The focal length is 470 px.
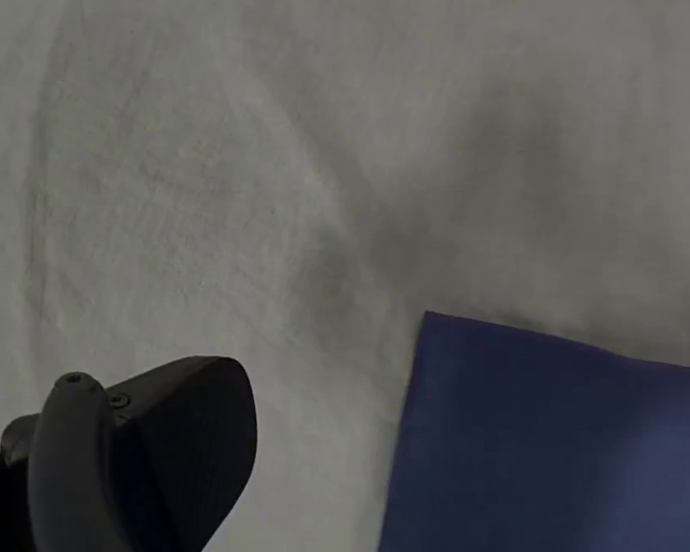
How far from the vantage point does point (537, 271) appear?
0.16m

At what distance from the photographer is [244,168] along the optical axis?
195mm

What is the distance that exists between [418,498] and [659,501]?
0.08 meters

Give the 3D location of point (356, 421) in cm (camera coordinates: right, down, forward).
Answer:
(0.2, 5.0, 16.1)

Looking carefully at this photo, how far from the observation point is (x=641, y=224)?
0.492 ft

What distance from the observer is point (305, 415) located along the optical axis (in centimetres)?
16.5

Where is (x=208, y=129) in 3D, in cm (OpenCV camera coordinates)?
(-6.4, -6.2, 20.4)

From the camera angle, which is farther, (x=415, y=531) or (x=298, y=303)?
(x=298, y=303)

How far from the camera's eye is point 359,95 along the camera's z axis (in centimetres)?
19.1

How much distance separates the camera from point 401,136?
0.596ft

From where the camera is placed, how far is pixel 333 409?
16.3cm

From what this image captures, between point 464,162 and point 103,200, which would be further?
point 103,200

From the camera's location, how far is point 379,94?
0.19 meters

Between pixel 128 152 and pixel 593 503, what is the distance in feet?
0.78

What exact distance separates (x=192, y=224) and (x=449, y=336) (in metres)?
0.11

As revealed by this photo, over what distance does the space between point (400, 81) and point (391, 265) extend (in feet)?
0.27

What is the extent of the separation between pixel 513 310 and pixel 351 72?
4.86 inches

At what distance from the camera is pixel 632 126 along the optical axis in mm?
159

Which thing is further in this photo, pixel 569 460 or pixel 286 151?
pixel 286 151

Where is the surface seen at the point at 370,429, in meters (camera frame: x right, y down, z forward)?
(0.006, 0.053, 0.159)

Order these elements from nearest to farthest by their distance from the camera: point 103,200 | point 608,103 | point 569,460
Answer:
point 569,460 < point 608,103 < point 103,200

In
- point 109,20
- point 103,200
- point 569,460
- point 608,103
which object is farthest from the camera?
point 109,20
